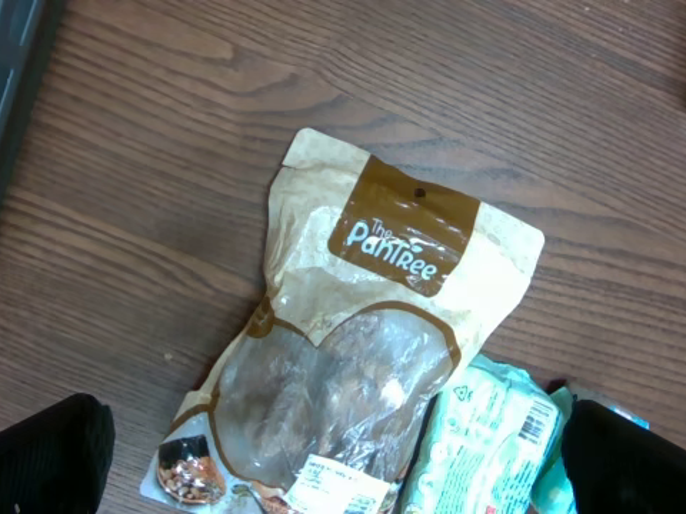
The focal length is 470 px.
1. How far from the camera would you say the point at (405, 336) is?
253mm
2. How far from the camera would you say the point at (10, 263) is?
260mm
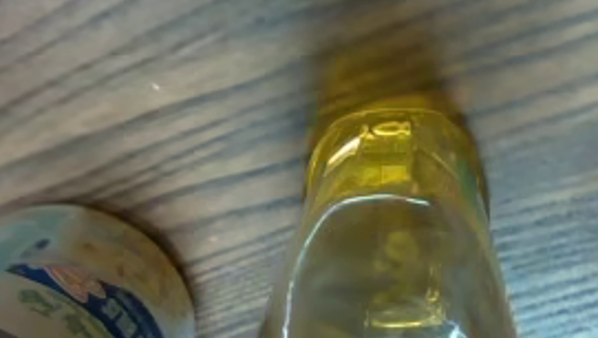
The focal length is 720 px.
3. How far from the camera would you say the point at (179, 233) is?
199mm
4. How far from the camera would you say the point at (162, 43) is?
183mm
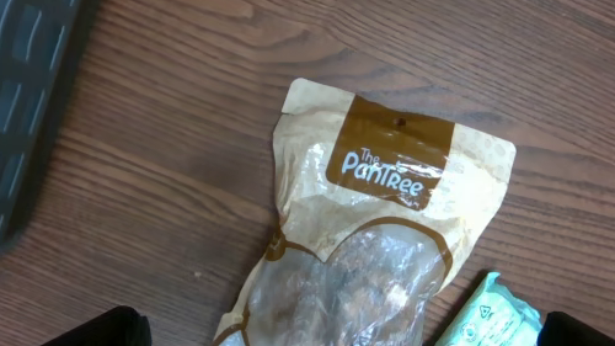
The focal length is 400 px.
5. How far from the camera would you say the point at (239, 116) is?
276mm
6. How far from the camera would you say the point at (284, 230) is?
244mm
